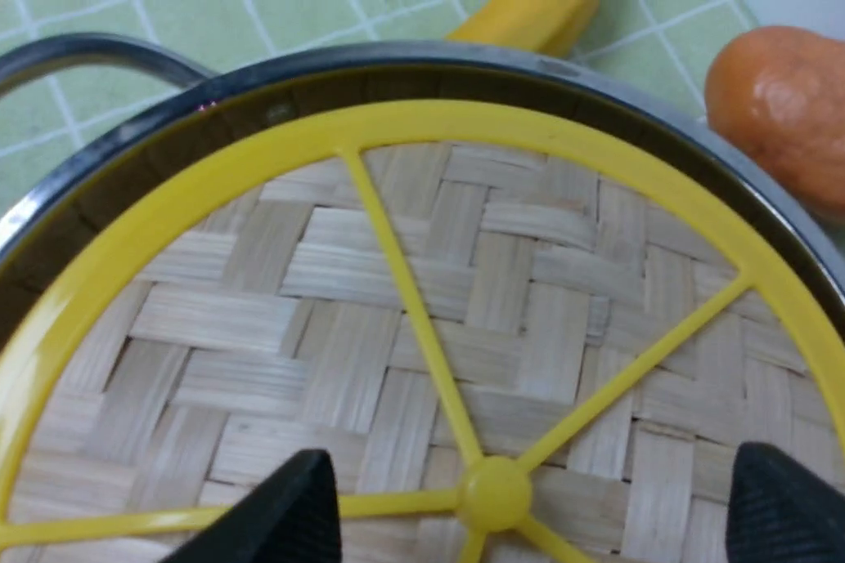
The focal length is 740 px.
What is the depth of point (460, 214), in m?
0.181
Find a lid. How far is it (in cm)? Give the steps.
Location: (495, 327)
Edges: (41, 345), (841, 343)
Size in pixels = √((841 − 41)² + (345 − 343)²) = 800 px
Real size ≈ 18.7 cm
Distance from the camera = focal length × real size / size in pixels = 740 × 18.7 / 800 = 17.3 cm
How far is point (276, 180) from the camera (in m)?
0.180
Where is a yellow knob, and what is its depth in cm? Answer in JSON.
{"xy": [495, 494], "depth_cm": 14.1}
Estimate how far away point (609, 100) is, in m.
0.226
